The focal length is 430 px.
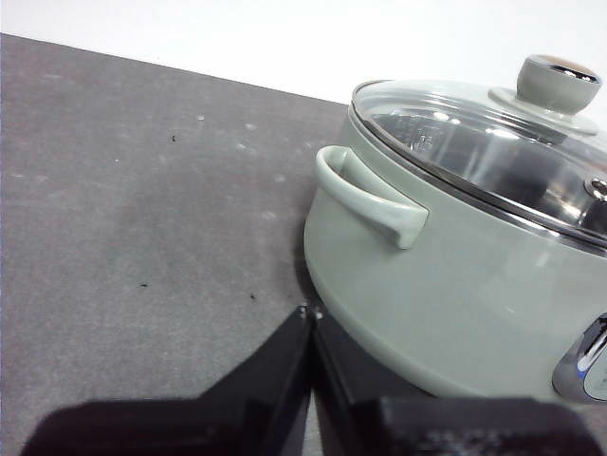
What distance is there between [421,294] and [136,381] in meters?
0.161

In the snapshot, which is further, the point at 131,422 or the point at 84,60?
the point at 84,60

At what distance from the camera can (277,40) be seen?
2.371ft

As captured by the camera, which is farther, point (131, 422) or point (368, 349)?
point (368, 349)

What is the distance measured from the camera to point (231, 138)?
52.9cm

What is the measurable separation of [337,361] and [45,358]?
20.8 cm

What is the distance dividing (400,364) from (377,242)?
0.072 metres

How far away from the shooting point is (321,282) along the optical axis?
292 mm

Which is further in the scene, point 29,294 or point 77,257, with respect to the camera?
point 77,257

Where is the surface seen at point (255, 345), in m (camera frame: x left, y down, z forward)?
(0.035, 0.075, 0.275)

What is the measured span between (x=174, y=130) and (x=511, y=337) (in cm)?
42.3

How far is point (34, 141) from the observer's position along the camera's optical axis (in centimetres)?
40.7

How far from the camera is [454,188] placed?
8.23 inches

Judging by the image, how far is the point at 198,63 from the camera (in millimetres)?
712

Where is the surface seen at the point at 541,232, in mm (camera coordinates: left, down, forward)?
(-105, 2, 197)

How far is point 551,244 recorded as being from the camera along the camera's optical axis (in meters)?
0.197

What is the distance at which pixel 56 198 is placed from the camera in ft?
1.136

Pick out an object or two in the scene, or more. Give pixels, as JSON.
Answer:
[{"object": "lid", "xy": [474, 133]}]
